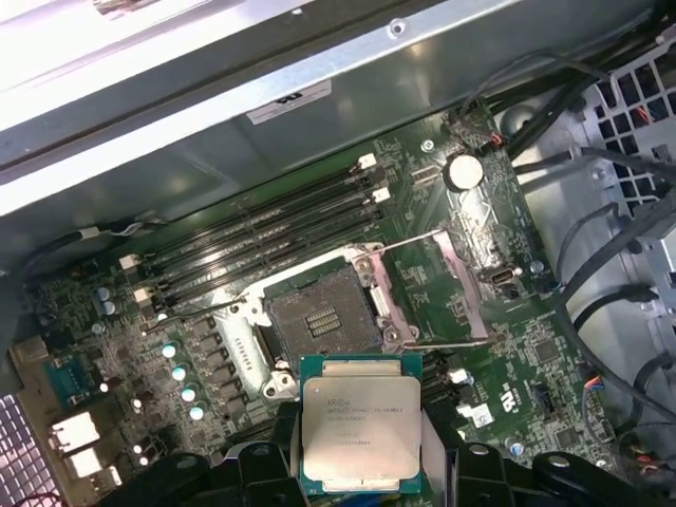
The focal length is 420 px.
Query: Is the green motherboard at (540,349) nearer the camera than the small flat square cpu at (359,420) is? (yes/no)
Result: No
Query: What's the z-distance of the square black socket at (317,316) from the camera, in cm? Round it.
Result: It's about 26 cm away.
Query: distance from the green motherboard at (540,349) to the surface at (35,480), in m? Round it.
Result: 0.29 m
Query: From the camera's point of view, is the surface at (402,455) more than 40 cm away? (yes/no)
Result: No
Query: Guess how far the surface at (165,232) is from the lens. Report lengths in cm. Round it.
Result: 25 cm, roughly.
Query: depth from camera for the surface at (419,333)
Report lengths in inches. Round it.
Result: 10 in.
